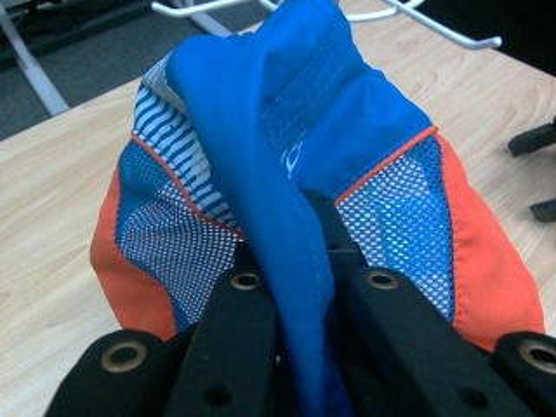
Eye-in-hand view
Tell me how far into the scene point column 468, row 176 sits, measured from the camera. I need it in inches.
about 16 in
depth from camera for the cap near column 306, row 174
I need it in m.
about 0.12 m
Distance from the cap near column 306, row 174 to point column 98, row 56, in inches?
about 70 in
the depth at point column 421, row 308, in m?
about 0.07 m
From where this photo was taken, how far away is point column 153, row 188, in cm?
about 11 cm
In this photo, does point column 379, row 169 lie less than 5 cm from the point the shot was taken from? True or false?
false
